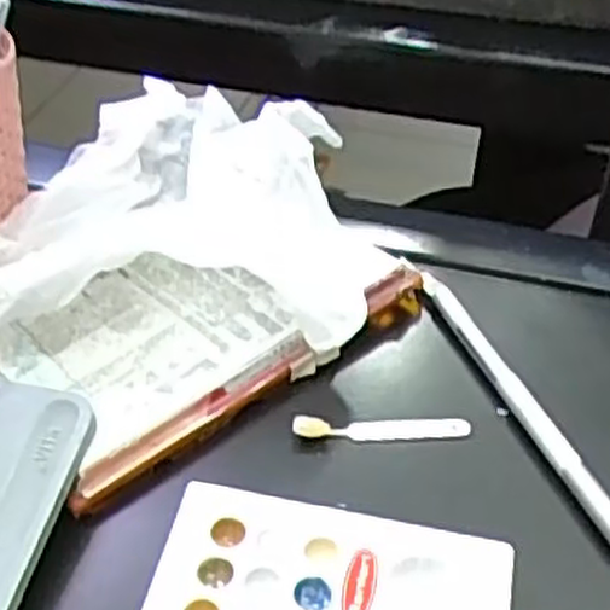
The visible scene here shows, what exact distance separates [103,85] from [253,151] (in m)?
0.12

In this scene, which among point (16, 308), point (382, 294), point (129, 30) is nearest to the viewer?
point (16, 308)

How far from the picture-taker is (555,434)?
0.30 meters

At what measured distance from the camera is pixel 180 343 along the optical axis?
1.025ft

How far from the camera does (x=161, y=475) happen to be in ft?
0.94

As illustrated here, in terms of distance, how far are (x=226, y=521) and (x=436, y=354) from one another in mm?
105

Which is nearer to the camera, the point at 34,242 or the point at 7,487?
the point at 7,487

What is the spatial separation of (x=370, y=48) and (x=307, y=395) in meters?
0.17

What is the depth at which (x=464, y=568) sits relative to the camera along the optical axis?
0.26 meters

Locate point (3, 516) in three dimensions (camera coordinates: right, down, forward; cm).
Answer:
(-8.4, 5.9, 25.5)

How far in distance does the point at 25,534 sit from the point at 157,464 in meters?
0.05

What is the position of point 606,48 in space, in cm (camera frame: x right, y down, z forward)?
(12.2, -10.3, 40.2)

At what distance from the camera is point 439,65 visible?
40.1 centimetres

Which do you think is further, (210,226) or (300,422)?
(210,226)

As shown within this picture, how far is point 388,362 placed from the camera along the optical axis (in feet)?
1.07

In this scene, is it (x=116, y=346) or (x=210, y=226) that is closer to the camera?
(x=116, y=346)

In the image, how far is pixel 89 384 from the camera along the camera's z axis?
0.30 metres

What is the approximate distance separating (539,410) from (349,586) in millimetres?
93

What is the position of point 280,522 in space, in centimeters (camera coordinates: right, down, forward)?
(-0.7, 6.1, 26.2)

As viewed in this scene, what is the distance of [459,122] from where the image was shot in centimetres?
41.0

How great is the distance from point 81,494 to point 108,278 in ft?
0.29

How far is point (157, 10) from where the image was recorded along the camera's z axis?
0.42 m

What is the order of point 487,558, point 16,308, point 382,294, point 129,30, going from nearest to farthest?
point 487,558, point 16,308, point 382,294, point 129,30
